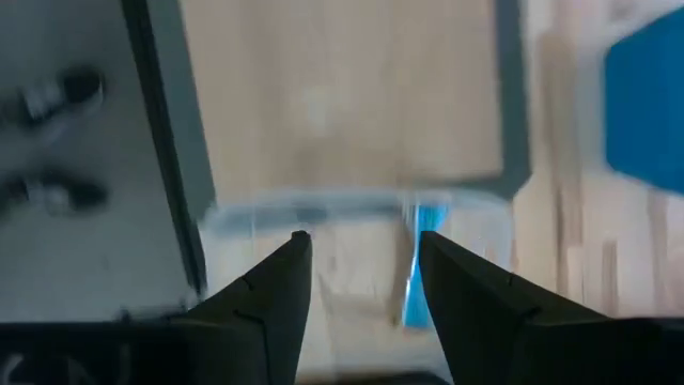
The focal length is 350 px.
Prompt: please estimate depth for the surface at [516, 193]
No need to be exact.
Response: The camera is 30cm from the surface at [516, 193].

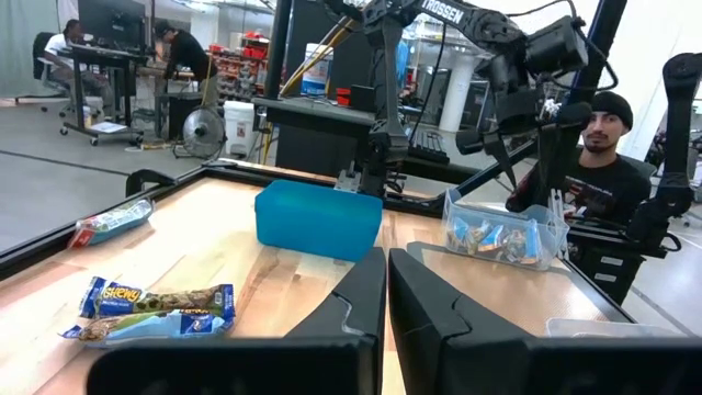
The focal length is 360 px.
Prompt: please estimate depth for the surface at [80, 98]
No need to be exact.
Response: The camera is 348cm from the surface at [80, 98].

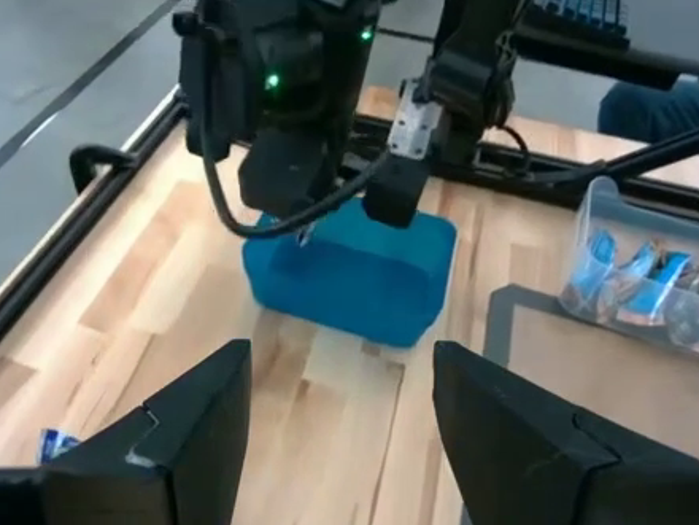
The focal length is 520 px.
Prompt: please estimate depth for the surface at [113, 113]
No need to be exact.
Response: The camera is 205cm from the surface at [113, 113].

